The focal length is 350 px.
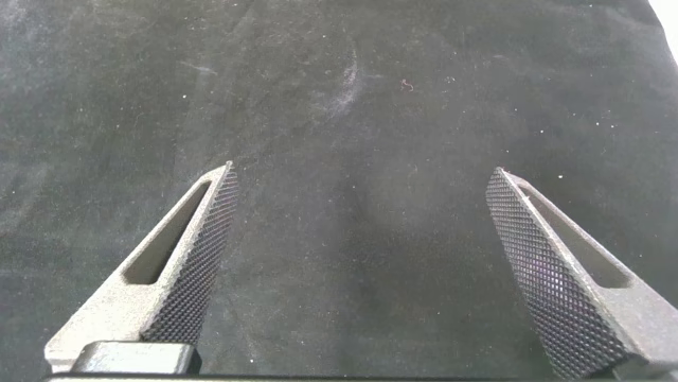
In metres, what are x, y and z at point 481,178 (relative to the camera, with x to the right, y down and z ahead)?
(0.092, -0.010, 0.218)

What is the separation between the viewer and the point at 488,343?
7.10 inches

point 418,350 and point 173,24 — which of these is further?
point 173,24

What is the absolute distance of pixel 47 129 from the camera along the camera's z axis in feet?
0.74

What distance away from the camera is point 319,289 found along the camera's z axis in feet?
0.62

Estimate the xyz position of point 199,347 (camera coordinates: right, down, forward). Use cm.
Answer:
(-7.1, 7.9, 17.7)

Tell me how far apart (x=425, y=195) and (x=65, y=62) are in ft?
0.90

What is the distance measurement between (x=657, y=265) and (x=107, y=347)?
0.874 ft

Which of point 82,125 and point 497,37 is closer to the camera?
point 82,125

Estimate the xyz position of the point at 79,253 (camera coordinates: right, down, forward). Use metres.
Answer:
(-0.146, 0.033, 0.193)

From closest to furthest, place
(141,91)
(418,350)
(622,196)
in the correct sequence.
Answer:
1. (418,350)
2. (622,196)
3. (141,91)

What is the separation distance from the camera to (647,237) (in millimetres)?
205

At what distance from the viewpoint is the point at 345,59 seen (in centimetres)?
25.4

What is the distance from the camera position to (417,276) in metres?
0.19

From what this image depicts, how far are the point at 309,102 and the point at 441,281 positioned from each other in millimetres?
144

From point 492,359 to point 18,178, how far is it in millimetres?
297

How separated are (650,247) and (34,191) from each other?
0.37 m

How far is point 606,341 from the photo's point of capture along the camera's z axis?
7.5cm

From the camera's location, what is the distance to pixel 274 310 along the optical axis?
18.5 centimetres

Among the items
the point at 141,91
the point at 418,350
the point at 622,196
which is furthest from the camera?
the point at 141,91

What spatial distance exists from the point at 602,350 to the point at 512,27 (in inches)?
10.57

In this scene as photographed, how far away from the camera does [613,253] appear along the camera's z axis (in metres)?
0.20

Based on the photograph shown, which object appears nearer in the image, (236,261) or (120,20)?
(236,261)
